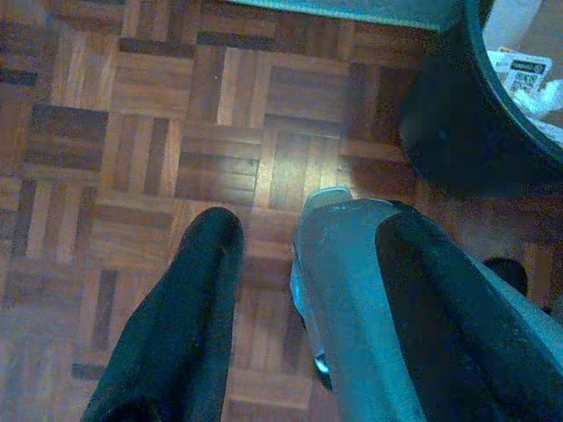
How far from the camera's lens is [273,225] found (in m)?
0.563

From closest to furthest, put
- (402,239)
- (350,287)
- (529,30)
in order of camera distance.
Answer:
(402,239), (350,287), (529,30)

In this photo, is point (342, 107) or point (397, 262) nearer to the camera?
point (397, 262)

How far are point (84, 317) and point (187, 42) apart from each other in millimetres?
471

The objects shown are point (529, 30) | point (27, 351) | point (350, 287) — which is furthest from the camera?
point (27, 351)

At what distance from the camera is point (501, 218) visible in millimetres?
561

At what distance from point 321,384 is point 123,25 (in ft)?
2.154

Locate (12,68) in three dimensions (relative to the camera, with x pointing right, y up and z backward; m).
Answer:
(-0.445, 0.232, -0.580)

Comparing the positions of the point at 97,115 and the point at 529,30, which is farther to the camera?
the point at 97,115

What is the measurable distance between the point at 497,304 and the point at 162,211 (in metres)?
0.555

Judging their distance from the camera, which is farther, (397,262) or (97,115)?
(97,115)

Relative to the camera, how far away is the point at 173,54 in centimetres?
57.4

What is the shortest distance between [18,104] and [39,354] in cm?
40.5

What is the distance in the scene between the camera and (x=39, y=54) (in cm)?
57.9

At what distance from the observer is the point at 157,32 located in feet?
1.888

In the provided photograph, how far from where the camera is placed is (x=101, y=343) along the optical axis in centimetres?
55.8

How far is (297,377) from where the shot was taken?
0.554 metres

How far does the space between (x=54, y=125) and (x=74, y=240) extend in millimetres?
190

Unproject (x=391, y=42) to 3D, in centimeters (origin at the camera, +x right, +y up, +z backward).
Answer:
(17.2, 26.9, -57.0)

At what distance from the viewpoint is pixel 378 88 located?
56.8cm

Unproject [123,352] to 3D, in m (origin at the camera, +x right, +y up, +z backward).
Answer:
(-0.026, -0.023, -0.057)

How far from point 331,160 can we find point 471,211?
0.777ft

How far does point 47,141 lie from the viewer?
0.574 meters
